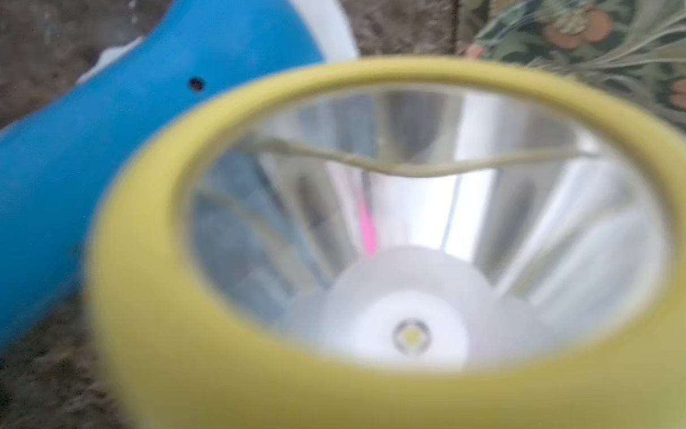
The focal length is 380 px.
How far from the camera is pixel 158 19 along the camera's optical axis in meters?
0.12

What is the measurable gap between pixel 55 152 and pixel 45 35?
0.169 ft

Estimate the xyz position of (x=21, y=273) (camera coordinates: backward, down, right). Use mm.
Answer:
(-79, 9, -57)

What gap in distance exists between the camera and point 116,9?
0.382 feet

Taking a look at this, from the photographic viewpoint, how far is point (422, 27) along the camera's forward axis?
0.518 feet

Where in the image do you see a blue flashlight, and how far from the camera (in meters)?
(41, 175), 0.079 meters

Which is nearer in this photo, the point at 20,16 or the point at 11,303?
the point at 11,303

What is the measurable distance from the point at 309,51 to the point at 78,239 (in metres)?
0.06

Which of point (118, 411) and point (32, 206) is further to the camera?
point (118, 411)

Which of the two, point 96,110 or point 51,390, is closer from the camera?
point 96,110

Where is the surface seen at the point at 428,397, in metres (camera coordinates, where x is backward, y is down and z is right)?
(-0.036, 0.016, 0.008)

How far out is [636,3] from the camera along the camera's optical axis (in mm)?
106

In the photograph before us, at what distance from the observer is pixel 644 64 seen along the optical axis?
123mm

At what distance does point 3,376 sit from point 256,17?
100 millimetres

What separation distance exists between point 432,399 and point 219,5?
0.284 feet

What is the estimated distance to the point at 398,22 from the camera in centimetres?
15.3

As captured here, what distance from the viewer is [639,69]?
0.414 ft

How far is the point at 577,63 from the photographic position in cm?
14.3
